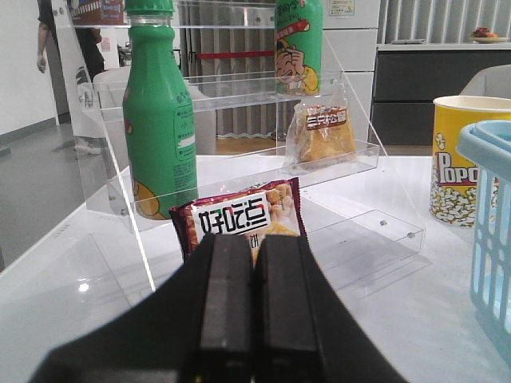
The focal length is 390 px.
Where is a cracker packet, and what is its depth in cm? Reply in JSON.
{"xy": [263, 211], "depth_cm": 38.9}
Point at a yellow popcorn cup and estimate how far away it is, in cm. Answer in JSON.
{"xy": [453, 175], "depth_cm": 56.2}
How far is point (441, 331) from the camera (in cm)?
37.8
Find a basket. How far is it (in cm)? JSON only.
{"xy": [485, 140], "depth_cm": 33.0}
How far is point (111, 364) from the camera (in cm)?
6.1
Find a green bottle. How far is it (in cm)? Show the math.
Location: (156, 104)
Endpoints: (124, 111), (191, 105)
Size in pixels = √((191 - 124)² + (111 - 105)²) = 67 px
Physical size ≈ 6.1 cm
Depth = focal length × physical size / size in pixels = 390 × 6.1 / 67 = 35.5 cm
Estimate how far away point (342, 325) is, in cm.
7.8
